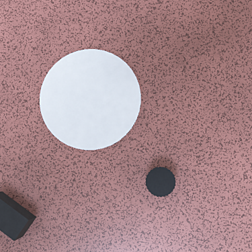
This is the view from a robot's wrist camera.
Going straight from the coaster located at (90,99) to the block located at (7,215) covers 0.131 m.
The depth of the block located at (7,215) is 0.376 m.
Point (126,117) lies at roughly 0.401 m from the camera.
Looking through the camera, the coaster located at (90,99) is about 0.405 m away.
From the lens, point (166,31) is about 0.412 m away.
The z-distance from the camera to the cap located at (160,181) is 0.375 m.
Looking through the camera, point (119,203) is about 0.397 m away.
